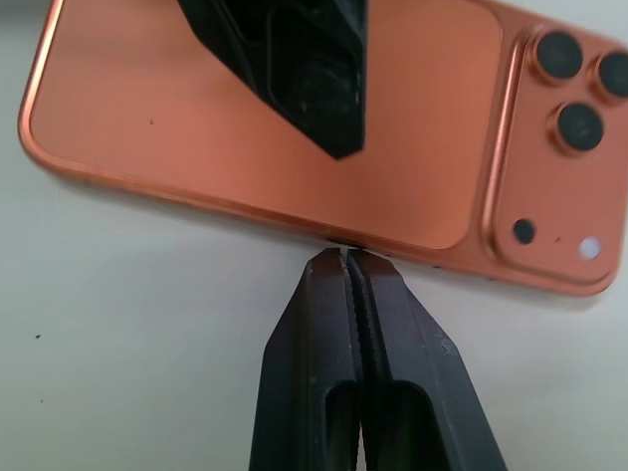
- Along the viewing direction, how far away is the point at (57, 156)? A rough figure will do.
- 0.08 metres
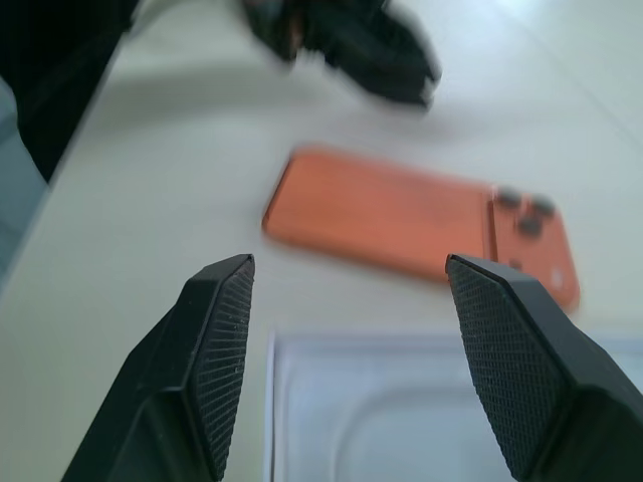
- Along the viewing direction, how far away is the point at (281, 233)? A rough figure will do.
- 0.20 metres
